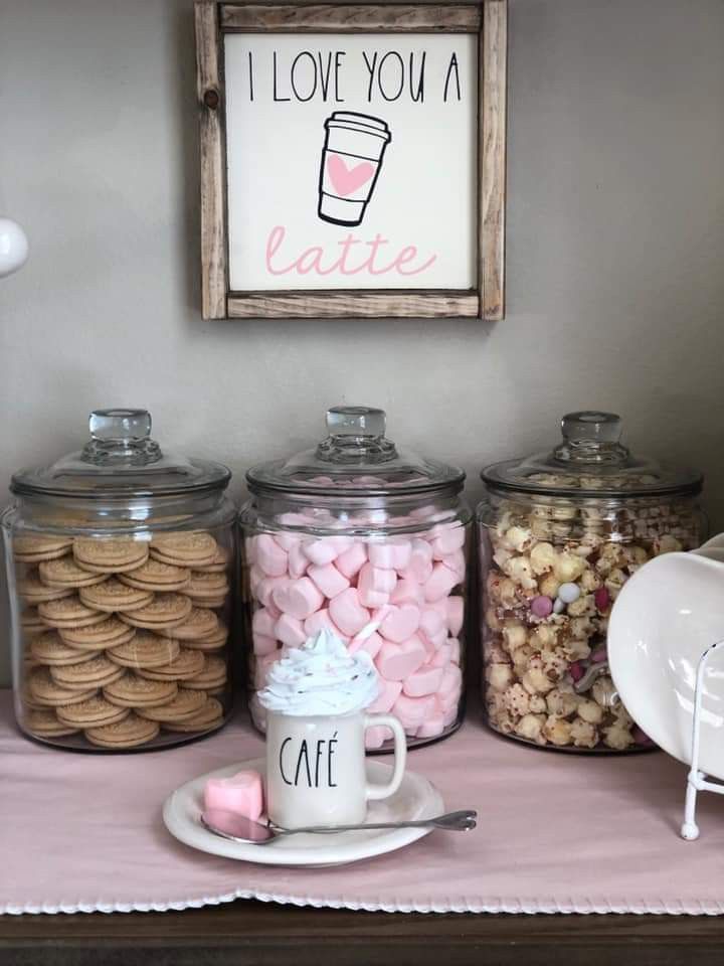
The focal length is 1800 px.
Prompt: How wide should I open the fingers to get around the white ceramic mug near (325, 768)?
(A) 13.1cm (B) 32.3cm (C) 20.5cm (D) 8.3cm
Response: D

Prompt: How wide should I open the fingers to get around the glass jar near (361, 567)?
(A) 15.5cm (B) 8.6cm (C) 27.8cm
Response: A

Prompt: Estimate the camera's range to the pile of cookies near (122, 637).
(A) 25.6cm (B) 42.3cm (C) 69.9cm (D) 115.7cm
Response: D

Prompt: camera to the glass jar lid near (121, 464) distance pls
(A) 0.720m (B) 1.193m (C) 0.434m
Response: B

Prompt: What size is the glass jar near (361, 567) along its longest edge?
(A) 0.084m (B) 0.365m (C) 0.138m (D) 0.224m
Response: D

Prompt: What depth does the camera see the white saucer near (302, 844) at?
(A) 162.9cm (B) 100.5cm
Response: B

